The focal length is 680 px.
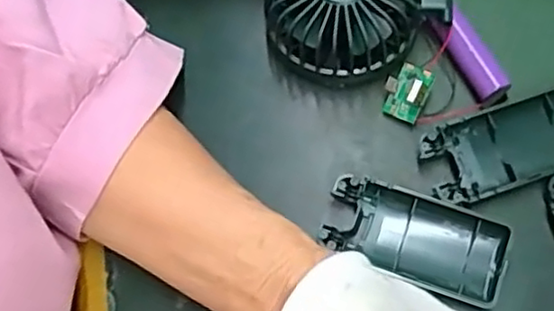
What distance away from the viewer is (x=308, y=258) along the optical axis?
303 millimetres

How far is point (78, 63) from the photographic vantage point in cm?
31.5

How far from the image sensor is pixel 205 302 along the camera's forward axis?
0.324 meters

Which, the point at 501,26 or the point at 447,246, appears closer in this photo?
the point at 447,246

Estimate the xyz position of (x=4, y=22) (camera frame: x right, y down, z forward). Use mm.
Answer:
(-118, -58, 301)

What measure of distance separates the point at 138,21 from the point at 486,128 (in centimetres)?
19.4

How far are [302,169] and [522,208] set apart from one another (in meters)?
0.122

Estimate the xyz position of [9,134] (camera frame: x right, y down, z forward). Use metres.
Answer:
(-0.122, -0.010, 0.321)

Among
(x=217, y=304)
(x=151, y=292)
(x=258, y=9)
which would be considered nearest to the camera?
(x=217, y=304)

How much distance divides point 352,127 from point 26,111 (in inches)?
6.66

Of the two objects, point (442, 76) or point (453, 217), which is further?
point (442, 76)

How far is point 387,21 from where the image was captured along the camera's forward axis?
0.349 m

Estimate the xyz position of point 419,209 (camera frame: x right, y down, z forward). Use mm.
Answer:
(73, 28, 344)

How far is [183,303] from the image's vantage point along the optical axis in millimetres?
355

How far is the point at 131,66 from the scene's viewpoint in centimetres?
34.3

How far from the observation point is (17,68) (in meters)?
0.306

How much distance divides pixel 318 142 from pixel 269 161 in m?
0.030

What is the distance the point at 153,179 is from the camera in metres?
0.321

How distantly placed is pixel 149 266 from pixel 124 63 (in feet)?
0.328

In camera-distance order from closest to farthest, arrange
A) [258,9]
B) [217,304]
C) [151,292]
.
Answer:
[217,304] → [151,292] → [258,9]

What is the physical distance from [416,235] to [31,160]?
189 mm

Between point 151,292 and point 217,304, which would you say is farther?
point 151,292

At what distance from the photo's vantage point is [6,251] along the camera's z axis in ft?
0.931
